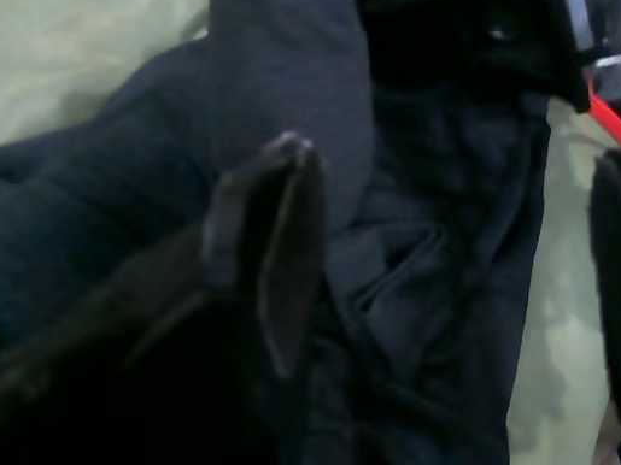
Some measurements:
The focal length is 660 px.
The distance between the camera and pixel (105, 27) comes out to 22.9 cm.
Of pixel (17, 376) and pixel (95, 111), the one nearer the lens is pixel (17, 376).
Taking depth into account, pixel (551, 421) and pixel (503, 242) are 6.6 cm apart.
